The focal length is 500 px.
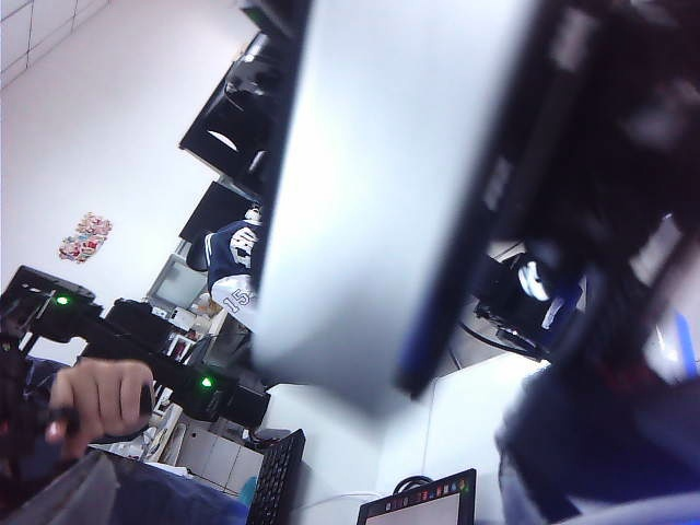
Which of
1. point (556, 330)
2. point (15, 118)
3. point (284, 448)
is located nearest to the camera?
point (556, 330)

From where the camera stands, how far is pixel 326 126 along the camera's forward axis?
0.049 metres

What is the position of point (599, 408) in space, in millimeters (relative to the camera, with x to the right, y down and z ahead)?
(54, 33, 110)

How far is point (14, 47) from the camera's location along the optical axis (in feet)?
10.417

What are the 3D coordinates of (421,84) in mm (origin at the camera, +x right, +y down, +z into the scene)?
(6, -16, 45)

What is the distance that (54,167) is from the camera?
3.276m

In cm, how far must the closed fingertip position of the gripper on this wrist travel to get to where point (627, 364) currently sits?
8.2

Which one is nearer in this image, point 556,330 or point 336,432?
point 556,330

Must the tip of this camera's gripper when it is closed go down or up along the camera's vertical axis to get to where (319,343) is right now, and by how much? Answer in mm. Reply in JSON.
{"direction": "up", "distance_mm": 28}

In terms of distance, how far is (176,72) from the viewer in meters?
3.734

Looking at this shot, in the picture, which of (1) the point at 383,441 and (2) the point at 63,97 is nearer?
(1) the point at 383,441

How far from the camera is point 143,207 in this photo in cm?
339.6

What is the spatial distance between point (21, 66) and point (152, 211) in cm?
127.4

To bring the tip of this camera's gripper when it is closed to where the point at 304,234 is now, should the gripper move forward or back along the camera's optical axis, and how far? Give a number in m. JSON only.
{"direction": "back", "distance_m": 0.043}

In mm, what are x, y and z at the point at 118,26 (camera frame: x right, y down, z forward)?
(-1744, -1718, 3666)

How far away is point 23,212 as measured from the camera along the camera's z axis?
3.144m

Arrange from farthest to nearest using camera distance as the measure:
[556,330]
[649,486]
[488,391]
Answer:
[488,391] > [556,330] > [649,486]

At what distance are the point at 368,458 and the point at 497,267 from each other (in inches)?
16.76

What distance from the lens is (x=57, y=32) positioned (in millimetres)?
3426

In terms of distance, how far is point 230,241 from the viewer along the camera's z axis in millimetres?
2134

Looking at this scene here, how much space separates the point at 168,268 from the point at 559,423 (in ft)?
10.564

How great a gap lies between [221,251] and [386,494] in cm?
158.9

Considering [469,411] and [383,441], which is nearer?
[469,411]

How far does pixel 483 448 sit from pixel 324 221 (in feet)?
1.895

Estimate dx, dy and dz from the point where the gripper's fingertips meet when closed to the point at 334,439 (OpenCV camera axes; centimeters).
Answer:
(-2.4, 22.7, 64.4)

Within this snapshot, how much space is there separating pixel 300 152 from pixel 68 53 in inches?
166.79

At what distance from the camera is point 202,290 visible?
314.2 centimetres
